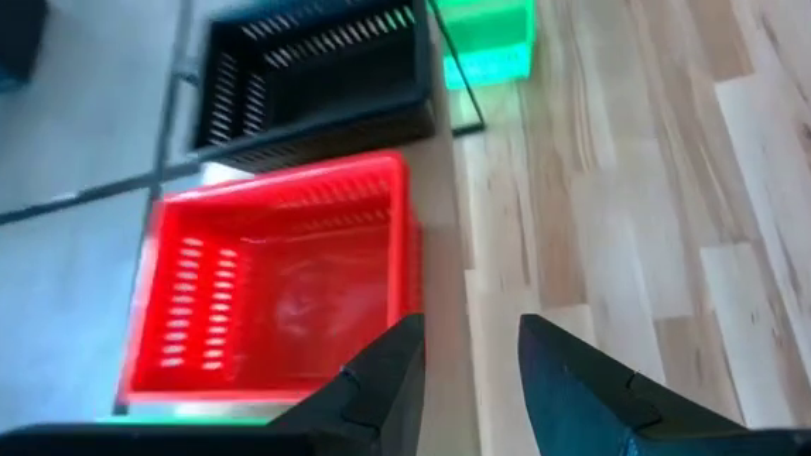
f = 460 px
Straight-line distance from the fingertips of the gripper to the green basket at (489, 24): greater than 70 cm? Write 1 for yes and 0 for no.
0
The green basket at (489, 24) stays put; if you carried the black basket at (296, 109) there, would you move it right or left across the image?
right
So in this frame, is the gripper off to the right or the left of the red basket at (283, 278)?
right
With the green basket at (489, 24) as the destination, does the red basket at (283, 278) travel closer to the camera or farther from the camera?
farther
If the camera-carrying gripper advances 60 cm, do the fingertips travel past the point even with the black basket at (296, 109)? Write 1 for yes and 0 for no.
1
